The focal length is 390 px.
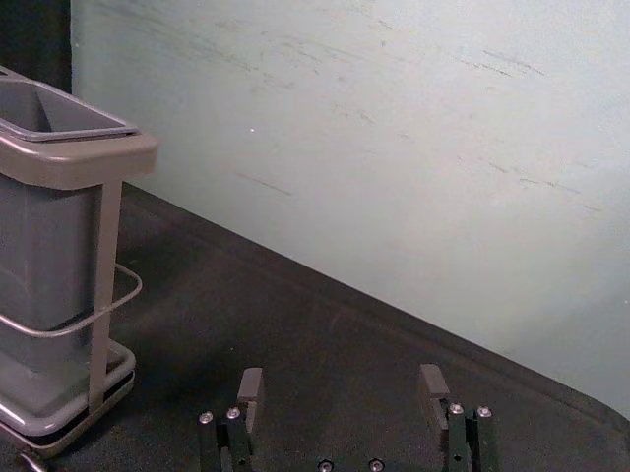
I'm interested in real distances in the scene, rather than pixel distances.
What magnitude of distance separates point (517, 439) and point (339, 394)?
0.498 ft

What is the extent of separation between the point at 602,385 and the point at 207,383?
2.417 feet

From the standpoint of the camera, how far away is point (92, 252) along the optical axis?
0.17 m

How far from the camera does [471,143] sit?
2.017ft

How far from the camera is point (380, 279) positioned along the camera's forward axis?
2.466 feet

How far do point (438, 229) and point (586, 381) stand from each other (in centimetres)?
38.3

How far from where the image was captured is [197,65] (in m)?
0.71

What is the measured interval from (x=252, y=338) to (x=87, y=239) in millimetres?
175

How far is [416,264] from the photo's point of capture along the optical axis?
2.348 ft

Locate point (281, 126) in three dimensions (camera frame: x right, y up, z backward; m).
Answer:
(-0.060, 0.201, -0.704)

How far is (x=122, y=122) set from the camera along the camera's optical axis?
0.550 ft

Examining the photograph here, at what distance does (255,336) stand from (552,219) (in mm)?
531

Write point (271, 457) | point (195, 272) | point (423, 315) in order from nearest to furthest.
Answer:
point (271, 457) < point (195, 272) < point (423, 315)

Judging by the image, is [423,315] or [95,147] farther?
[423,315]

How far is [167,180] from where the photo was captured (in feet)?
2.69

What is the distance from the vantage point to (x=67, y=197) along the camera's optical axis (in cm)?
15.1

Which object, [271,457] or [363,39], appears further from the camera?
[363,39]

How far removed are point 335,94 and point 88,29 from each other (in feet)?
1.70

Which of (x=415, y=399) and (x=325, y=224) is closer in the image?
(x=415, y=399)

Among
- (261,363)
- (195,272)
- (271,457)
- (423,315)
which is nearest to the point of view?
(271,457)

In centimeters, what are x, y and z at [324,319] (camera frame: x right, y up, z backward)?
(1.0, -7.7, -36.3)

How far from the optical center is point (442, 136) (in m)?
0.62

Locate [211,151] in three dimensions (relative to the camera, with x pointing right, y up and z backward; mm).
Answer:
(-204, 169, -766)
